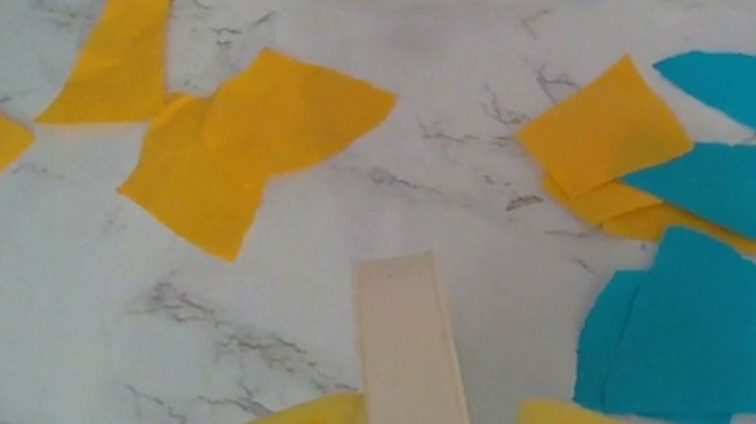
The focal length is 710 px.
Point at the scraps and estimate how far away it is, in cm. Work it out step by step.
Location: (260, 134)
Edges: (159, 219), (322, 68)
Span in pixels = √((322 - 159)² + (219 - 68)²) = 222 px
Physical span ≈ 9.3 cm
Depth = focal length · physical span / span in pixels = 710 · 9.3 / 222 = 29.7 cm
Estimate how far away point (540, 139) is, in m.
0.290
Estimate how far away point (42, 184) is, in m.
0.300
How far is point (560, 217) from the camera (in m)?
0.277
